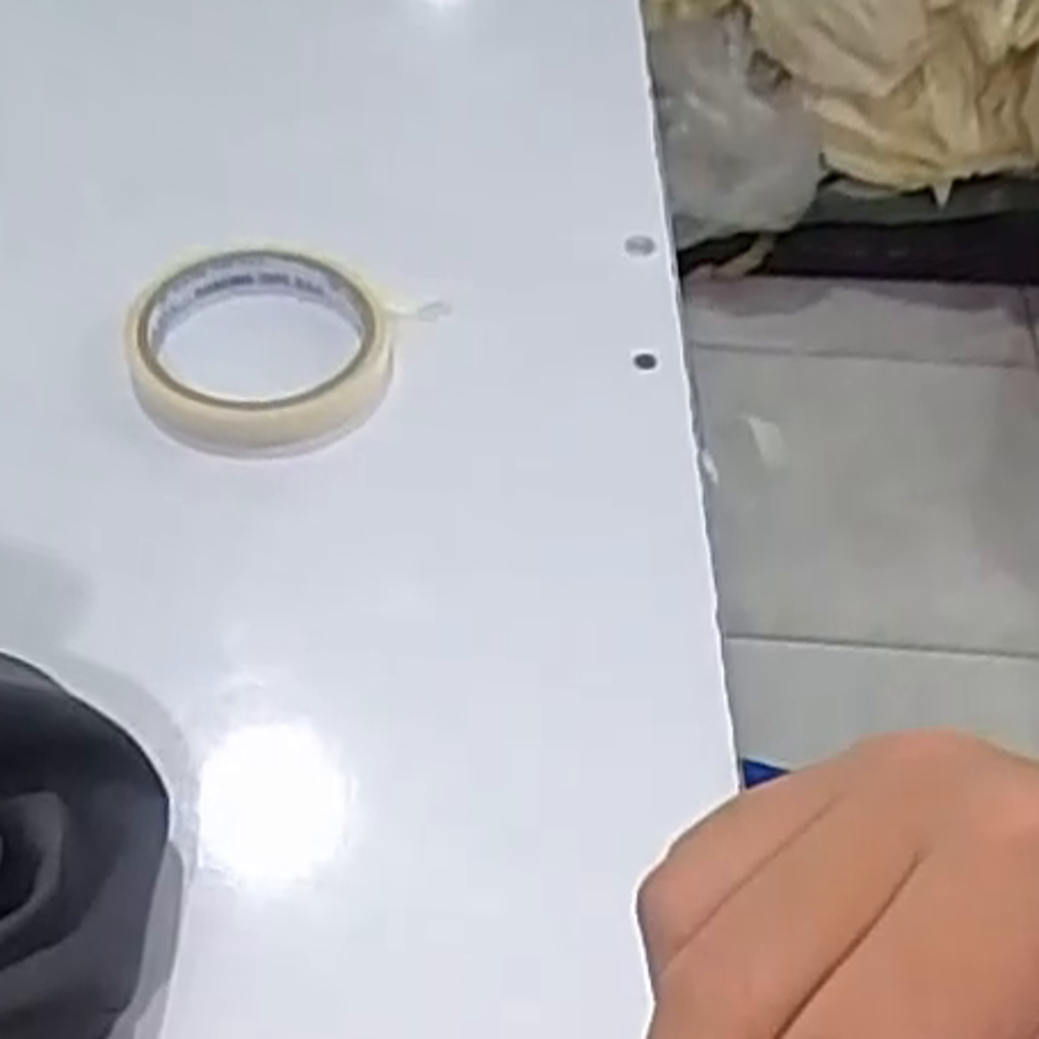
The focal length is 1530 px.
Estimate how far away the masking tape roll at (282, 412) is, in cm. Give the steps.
Edges: (129, 310), (448, 310)
Real size ≈ 11.3 cm
Size in pixels = 448 - 129 = 319 px
Depth = focal length * real size / size in pixels = 1530 * 11.3 / 319 = 54.2 cm
